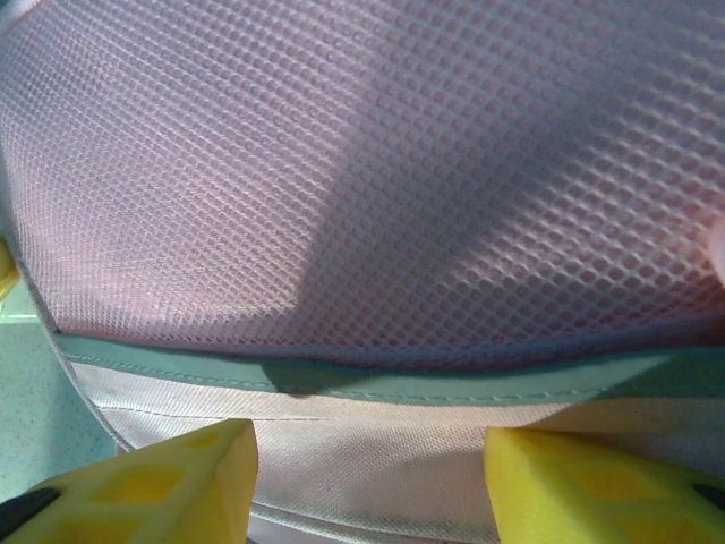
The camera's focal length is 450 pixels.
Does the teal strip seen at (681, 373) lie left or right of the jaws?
right
